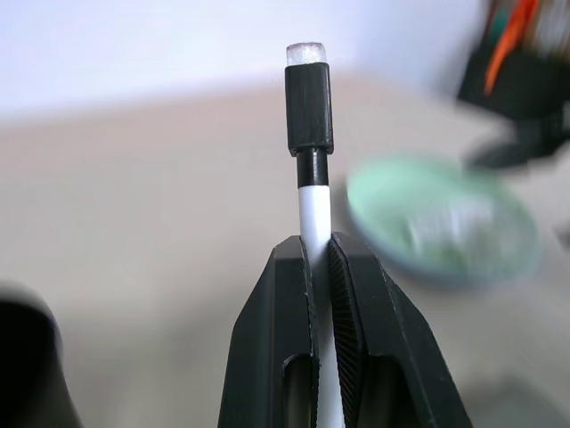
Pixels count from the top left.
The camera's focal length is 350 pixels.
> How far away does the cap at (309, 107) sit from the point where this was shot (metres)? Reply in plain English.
Roughly 0.10 m.
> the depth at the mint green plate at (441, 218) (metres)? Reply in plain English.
The camera is 0.38 m from the mint green plate at (441, 218).
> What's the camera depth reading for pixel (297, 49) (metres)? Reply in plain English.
Around 0.10 m.
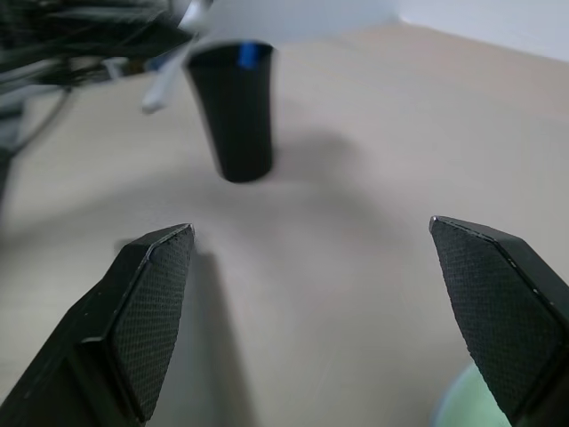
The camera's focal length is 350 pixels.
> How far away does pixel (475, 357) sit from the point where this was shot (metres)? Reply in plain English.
Roughly 0.08 m.
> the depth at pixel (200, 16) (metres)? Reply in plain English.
The camera is 0.18 m from pixel (200, 16).
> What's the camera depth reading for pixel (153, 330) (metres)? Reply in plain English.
Around 0.07 m.
